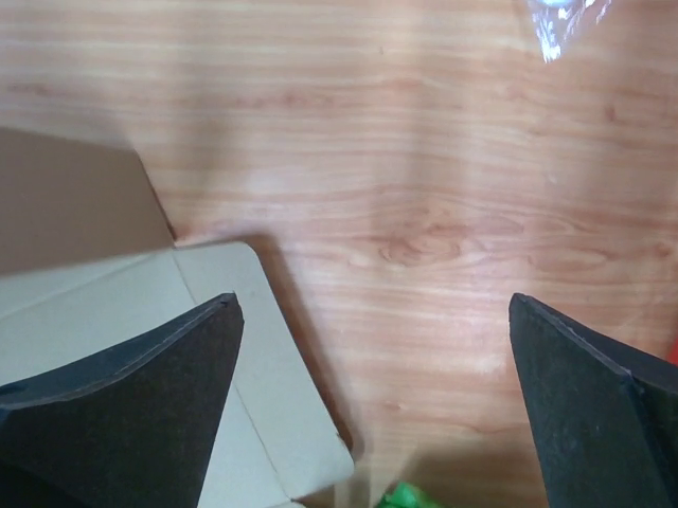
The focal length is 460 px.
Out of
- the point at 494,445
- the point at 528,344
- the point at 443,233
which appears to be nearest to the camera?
the point at 528,344

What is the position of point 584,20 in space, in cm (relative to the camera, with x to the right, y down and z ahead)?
(12.9, -12.3, 22.7)

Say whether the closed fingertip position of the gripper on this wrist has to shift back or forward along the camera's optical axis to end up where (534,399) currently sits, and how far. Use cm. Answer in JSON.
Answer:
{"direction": "back", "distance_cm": 2.9}

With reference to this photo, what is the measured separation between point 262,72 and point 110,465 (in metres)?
0.221

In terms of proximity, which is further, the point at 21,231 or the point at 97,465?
the point at 21,231

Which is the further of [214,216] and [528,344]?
[214,216]

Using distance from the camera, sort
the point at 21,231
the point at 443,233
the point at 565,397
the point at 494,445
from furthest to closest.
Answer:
the point at 494,445 → the point at 443,233 → the point at 21,231 → the point at 565,397

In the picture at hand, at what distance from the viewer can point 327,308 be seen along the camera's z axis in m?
0.276

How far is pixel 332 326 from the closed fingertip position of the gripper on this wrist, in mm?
131

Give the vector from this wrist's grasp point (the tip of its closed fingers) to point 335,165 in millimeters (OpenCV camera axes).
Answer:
(-8, -67, 110)

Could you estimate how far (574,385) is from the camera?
9.5 cm

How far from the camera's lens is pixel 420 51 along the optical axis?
0.242 m

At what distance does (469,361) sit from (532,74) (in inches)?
6.60

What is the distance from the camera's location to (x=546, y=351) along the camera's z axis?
0.366 ft

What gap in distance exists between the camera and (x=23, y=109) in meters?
0.277

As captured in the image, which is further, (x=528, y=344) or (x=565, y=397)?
(x=528, y=344)

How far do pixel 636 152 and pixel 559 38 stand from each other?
0.075 meters

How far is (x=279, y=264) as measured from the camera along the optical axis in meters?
0.275

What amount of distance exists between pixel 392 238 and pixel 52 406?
210mm

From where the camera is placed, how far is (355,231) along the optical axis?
265 mm

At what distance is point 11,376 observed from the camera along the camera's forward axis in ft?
1.026

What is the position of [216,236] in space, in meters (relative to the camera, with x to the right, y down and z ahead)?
(-0.072, -0.010, 0.276)

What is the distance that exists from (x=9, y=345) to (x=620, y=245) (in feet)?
1.257

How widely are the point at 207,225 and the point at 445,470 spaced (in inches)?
8.40

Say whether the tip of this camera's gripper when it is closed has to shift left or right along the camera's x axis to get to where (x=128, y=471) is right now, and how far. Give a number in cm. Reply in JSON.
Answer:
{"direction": "left", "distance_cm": 4.5}

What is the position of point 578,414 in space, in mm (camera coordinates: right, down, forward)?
(52, 35, 94)

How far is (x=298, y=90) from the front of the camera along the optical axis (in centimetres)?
25.4
